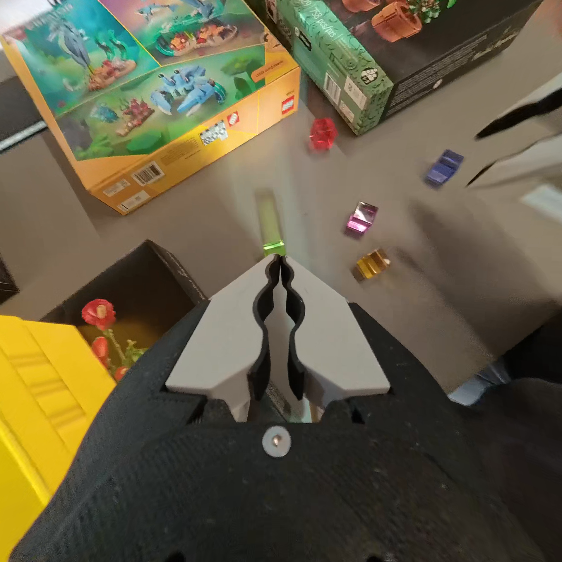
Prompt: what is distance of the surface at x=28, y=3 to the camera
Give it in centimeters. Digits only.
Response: 121.2

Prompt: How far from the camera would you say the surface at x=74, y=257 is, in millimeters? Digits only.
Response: 303

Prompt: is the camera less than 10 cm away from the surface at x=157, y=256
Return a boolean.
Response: False

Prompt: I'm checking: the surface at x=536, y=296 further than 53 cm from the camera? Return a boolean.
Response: False

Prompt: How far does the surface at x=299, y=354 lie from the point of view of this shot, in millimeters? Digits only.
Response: 74

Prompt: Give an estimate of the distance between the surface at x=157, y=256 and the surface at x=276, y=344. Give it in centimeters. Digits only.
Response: 16.0

